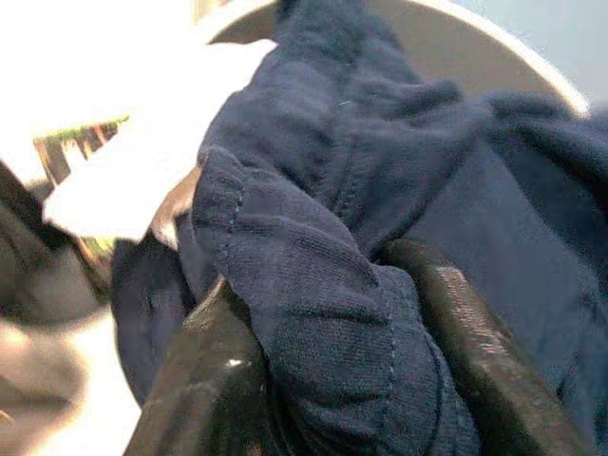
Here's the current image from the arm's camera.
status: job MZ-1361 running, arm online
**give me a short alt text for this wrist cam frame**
A gripper holds a bunched-up navy cloth, with a round-rimmed object behind it.

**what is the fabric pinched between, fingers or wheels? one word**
Fingers

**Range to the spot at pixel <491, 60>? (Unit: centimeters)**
27.9 centimetres

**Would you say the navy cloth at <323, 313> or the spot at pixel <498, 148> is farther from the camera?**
the spot at pixel <498, 148>

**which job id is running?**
Job MZ-1361

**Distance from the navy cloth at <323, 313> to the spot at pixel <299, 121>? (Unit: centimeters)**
6.0 centimetres

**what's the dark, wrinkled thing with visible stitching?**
It's a piece of navy fabric, possibly a garment.

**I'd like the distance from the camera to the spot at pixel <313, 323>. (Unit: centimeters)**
5.7 centimetres

